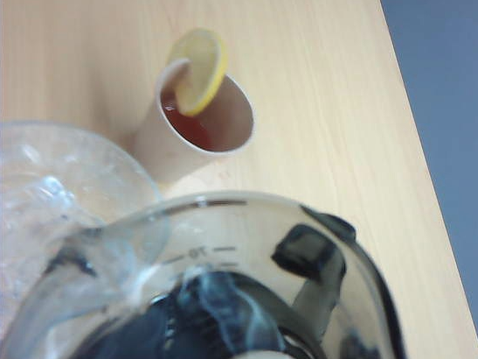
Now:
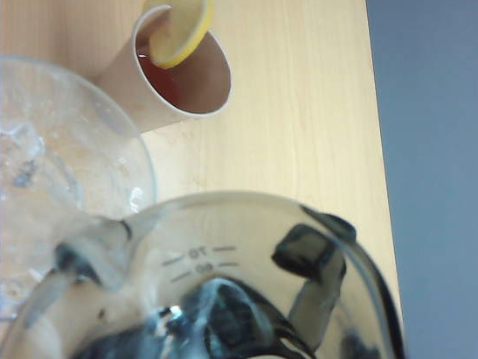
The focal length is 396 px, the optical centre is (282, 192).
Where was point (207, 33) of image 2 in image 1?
[225, 77]
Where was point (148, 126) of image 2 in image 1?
[184, 171]
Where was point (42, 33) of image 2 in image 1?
[83, 103]
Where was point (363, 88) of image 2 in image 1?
[395, 103]
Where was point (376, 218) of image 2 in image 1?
[430, 231]
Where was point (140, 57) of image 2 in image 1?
[167, 109]
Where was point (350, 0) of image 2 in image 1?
[369, 21]
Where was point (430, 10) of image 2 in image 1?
[451, 14]
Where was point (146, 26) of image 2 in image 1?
[169, 81]
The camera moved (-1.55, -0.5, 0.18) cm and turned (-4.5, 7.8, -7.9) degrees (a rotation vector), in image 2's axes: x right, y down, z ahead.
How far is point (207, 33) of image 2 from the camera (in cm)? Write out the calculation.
Match in image 1: (225, 77)
Lens distortion: small
Corrected for the turn = (225, 77) rotated by (4.5, -7.8, 7.9) degrees = (186, 28)
Shift in x = 186 − 207 = -21 px
Pixels from centre = 186 − 282 = -96 px
Depth = (focal length × move right − pixels from centre × move ahead) / shift = (396 × (-1.55) − (-96) × 0.18) / (-21) = (-613.8 − (-17.28)) / (-21) = -596.52 / (-21) = 28.4 cm
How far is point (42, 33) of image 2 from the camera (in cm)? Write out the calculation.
Match in image 1: (83, 103)
Lens distortion: small
Corrected for the turn = (83, 103) rotated by (4.5, -7.8, 7.9) degrees = (22, 27)
Shift in x = 22 − 42 = -20 px
Pixels from centre = 22 − 282 = -260 px
Depth = (focal length × move right − pixels from centre × move ahead) / shift = (396 × (-1.55) − (-260) × 0.18) / (-20) = (-613.8 − (-46.8)) / (-20) = -567 / (-20) = 28.4 cm
